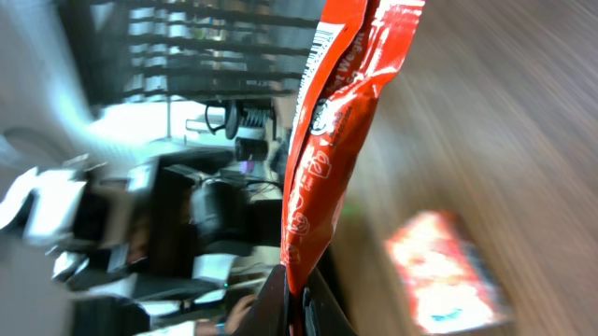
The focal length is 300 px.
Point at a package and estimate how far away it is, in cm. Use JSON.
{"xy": [458, 303], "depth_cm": 18.4}
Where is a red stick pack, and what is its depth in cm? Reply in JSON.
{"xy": [358, 55], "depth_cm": 7.5}
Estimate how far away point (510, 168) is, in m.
0.185
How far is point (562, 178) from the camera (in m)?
0.161
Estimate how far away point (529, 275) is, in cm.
17.5
